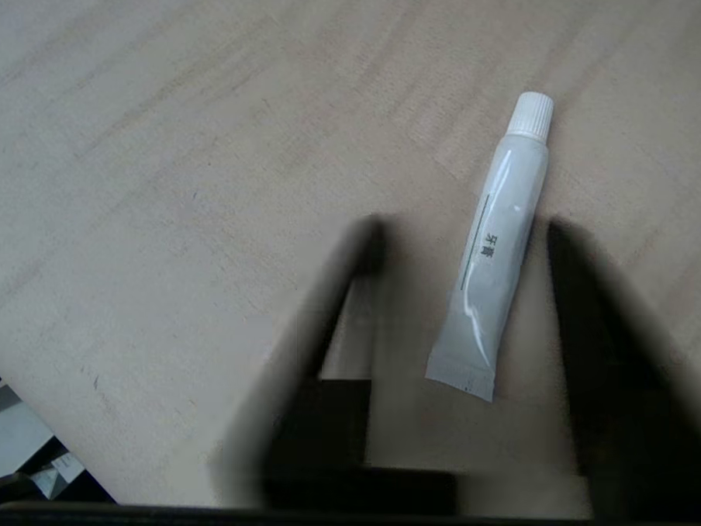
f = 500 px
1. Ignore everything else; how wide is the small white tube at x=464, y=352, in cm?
roughly 1.3 cm
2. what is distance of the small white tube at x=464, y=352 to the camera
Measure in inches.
Close to 4.7 in.
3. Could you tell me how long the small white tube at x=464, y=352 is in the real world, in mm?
I make the small white tube at x=464, y=352 about 73 mm.
